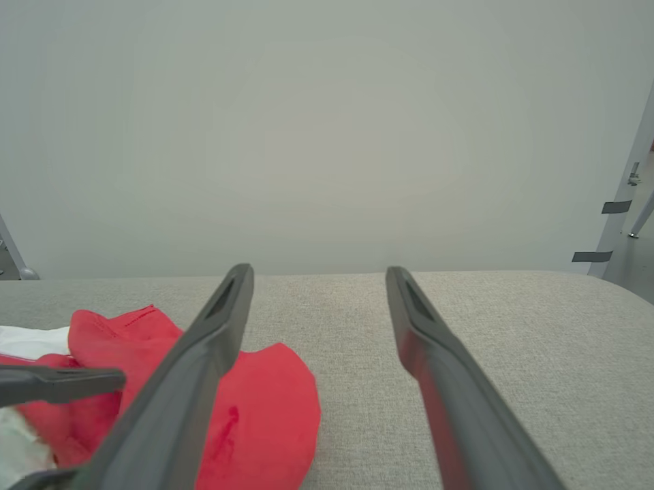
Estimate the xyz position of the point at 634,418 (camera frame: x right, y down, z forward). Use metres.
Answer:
(0.216, 0.122, 0.237)

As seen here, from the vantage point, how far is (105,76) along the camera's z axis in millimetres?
516

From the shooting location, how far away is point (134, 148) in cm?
56.9

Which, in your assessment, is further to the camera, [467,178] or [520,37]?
[467,178]

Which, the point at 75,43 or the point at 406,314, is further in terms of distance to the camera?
the point at 75,43

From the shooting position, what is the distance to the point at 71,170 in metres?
0.596

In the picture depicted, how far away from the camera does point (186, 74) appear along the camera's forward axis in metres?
0.509

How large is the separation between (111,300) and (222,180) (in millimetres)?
284

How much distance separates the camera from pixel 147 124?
1.797 feet

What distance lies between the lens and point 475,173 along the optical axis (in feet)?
1.817

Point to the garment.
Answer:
(275,409)

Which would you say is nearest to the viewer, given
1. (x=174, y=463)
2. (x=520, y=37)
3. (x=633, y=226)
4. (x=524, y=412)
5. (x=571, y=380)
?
(x=174, y=463)

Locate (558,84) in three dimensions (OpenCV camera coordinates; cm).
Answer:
(33.0, -23.1, 48.6)

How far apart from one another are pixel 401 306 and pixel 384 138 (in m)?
0.486

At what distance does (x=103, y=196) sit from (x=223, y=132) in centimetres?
28.4

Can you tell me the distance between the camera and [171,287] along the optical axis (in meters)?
0.411

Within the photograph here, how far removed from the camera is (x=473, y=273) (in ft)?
1.417

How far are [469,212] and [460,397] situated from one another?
568mm
